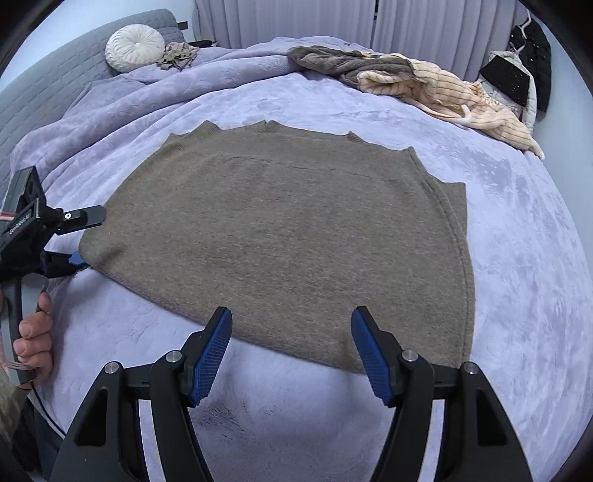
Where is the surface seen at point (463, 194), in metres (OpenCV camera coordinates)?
(0.206, -0.070, 0.208)

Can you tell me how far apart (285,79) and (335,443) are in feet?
2.185

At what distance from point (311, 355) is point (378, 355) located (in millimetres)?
80

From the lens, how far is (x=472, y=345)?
0.142 metres

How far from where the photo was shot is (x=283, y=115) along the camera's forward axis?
1.098 ft

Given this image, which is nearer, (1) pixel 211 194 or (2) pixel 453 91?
(1) pixel 211 194

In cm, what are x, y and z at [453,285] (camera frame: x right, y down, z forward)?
(13.4, 2.6, 15.2)

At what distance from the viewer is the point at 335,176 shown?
24.7cm

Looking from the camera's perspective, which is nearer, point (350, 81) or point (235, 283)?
point (235, 283)

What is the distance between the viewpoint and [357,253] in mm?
184

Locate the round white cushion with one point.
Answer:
(135, 46)

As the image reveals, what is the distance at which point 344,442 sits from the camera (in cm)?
11.1

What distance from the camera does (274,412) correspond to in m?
0.125

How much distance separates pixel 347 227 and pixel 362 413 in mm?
155

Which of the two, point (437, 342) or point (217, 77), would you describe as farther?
point (217, 77)

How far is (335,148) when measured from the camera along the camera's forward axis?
0.279 m

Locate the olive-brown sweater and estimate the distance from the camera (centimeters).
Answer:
(282, 237), 19.3 centimeters

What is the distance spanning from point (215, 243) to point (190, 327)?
0.246 feet

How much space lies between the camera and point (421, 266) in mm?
169
